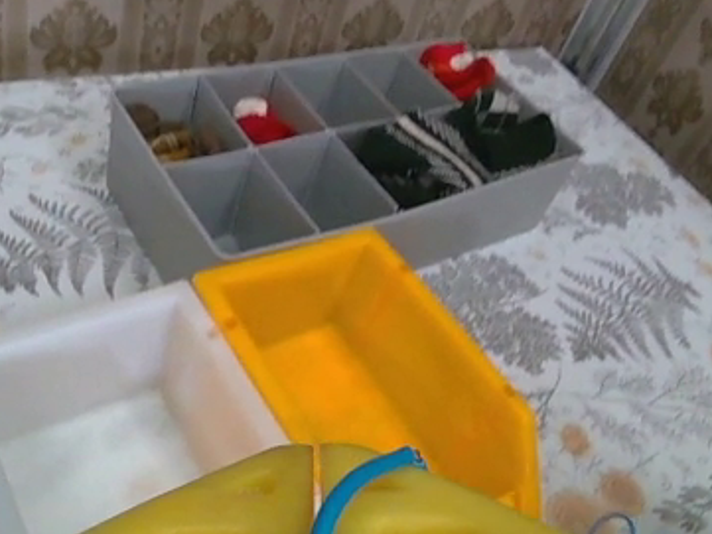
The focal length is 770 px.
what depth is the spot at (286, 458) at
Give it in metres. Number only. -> 0.088
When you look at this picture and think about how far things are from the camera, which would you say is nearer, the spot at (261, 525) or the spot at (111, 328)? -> spot at (261, 525)
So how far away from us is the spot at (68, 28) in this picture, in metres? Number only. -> 0.580
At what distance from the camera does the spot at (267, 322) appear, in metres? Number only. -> 0.443
